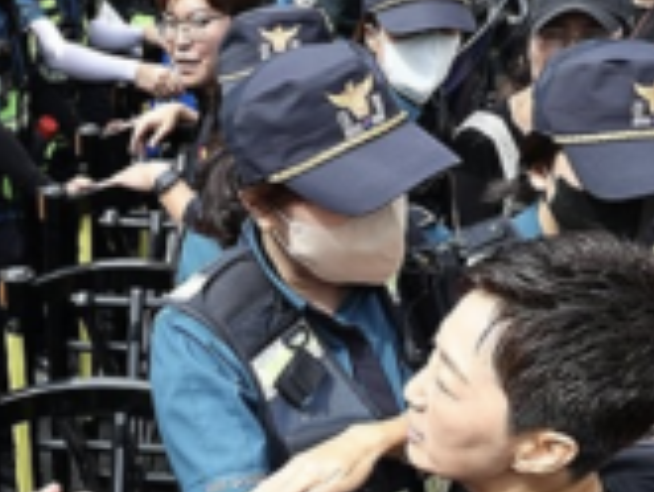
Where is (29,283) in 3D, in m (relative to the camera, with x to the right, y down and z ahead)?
(-0.89, 0.11, 3.22)

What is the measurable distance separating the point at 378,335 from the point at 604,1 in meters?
1.85

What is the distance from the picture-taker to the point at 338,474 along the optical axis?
1.72 meters

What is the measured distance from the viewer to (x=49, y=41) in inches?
189

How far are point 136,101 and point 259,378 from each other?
3940 millimetres

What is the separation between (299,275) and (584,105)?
91cm

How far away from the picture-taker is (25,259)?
4.29 m

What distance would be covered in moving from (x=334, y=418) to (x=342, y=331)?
171 millimetres

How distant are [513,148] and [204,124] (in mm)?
964

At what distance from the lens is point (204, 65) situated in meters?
3.83

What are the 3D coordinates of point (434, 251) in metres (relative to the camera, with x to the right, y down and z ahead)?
(0.21, 0.02, 2.42)

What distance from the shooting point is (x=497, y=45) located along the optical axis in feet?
19.2

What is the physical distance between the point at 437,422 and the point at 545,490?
177 mm

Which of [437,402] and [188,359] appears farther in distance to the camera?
[188,359]

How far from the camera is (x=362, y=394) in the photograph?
2042 millimetres

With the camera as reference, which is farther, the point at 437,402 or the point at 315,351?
the point at 315,351

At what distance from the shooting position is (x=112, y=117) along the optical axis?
571cm

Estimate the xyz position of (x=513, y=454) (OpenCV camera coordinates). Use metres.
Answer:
(0.25, 0.29, 1.60)

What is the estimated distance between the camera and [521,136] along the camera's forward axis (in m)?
3.37

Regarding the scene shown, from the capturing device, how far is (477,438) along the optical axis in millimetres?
1602
